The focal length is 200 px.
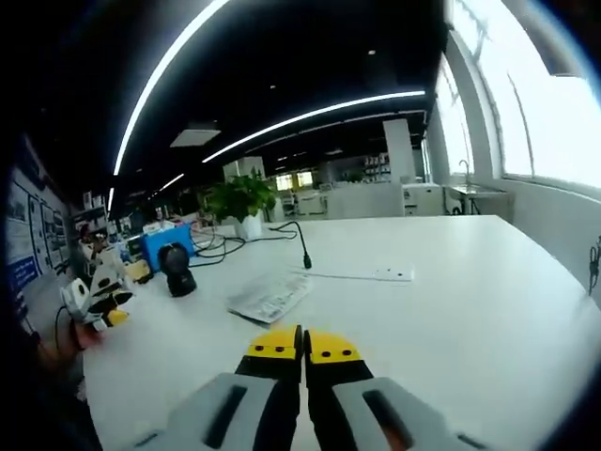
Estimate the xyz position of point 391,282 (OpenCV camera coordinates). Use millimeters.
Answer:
(158, 100, 370)

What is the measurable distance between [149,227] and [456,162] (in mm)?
3710

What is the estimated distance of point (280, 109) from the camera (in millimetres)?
3456

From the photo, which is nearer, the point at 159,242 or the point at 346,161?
the point at 159,242

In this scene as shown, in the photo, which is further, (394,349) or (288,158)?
(288,158)

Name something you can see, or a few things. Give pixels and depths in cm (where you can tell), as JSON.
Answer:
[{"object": "flat white strip", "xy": [362, 273], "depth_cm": 43.0}, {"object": "white table", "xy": [488, 310]}, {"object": "printed packet", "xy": [272, 296], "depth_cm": 36.6}, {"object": "blue box", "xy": [164, 242]}, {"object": "black scanner", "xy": [178, 268], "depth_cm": 42.2}, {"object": "thin black stalk", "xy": [302, 249]}]

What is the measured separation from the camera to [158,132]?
8.836ft

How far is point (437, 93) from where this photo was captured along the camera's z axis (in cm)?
262.6

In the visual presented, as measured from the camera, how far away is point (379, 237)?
658 millimetres

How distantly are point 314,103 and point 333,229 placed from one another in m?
3.655

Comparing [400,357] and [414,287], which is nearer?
[400,357]

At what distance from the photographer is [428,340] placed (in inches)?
7.97

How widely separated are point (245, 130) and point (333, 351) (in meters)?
4.971

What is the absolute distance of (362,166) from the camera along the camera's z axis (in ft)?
16.841

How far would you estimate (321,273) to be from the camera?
464 millimetres

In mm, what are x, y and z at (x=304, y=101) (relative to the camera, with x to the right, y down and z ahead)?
(-151, -2551, 3299)

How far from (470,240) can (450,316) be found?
379 millimetres

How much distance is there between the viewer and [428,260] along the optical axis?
41.9 centimetres
